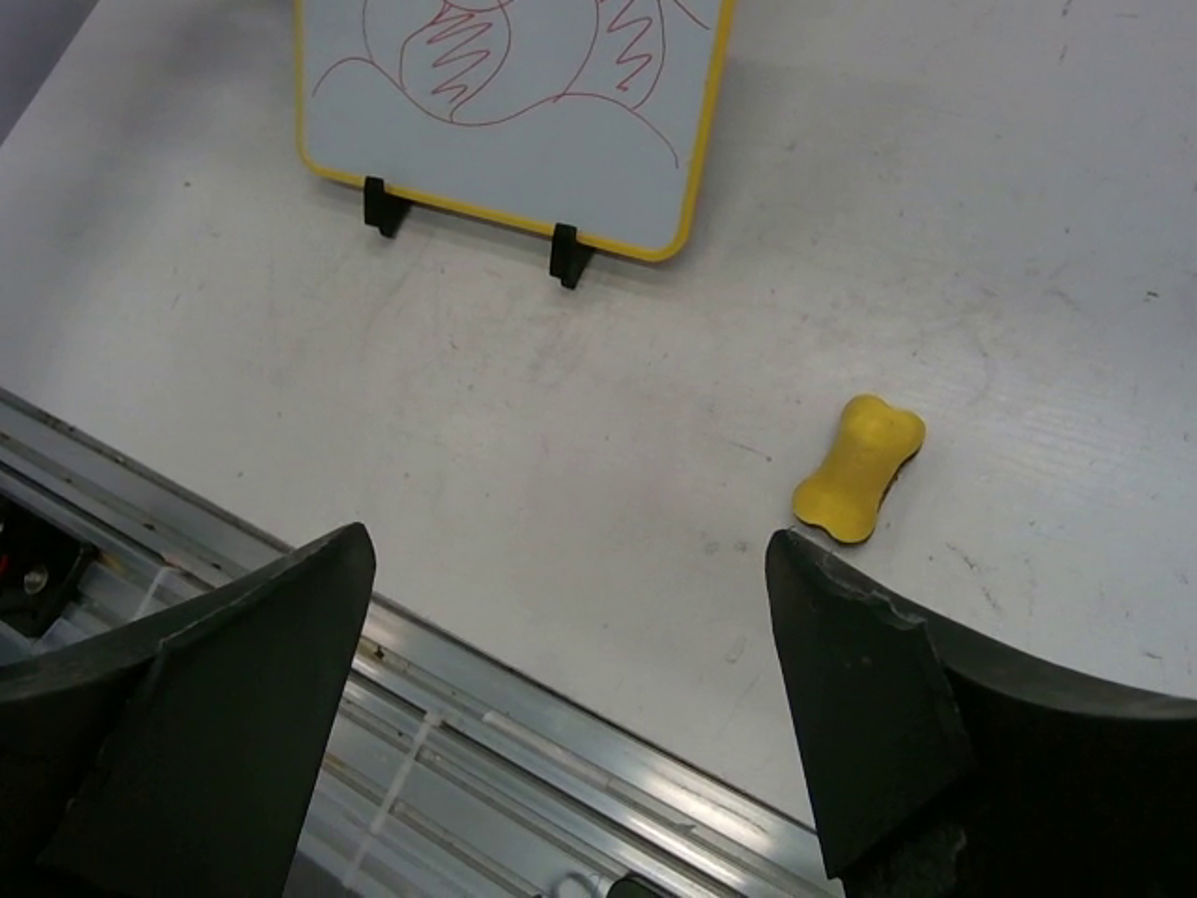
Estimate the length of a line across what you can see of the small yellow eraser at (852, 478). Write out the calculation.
Physical size ≈ 6.8 cm
Opposite edges: (823, 529), (892, 409)
Size in the image = √((892 − 823)² + (529 − 409)²) = 138 px
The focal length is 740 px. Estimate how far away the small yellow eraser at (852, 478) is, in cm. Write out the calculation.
Depth = focal length × physical size / size in the image = 740 × 6.8 / 138 = 36.5 cm
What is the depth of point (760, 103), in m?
0.453
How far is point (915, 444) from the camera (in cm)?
35.1
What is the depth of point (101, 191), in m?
0.614
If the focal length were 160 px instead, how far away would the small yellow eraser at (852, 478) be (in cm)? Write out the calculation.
Depth = focal length × physical size / size in the image = 160 × 6.8 / 138 = 7.9 cm
